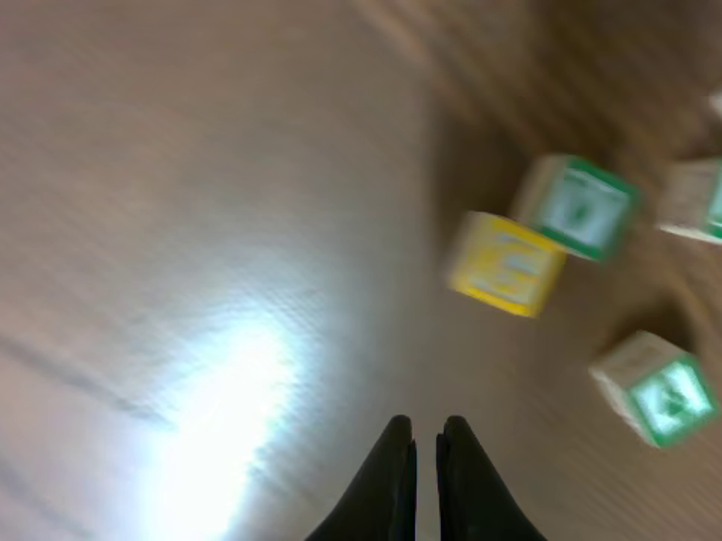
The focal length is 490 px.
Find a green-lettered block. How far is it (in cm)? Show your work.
Position in the image: (575, 200)
Opposite edges: (527, 179), (621, 229)
Apparent size = sqrt((621 - 527)^2 + (229 - 179)^2) = 106 px
Physical size: about 4.1 cm
Distance from the camera = focal length * physical size / apparent size = 490 * 4.1 / 106 = 19.0 cm
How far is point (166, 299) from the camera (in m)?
0.201
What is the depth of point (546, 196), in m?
0.177
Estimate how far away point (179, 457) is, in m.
0.212
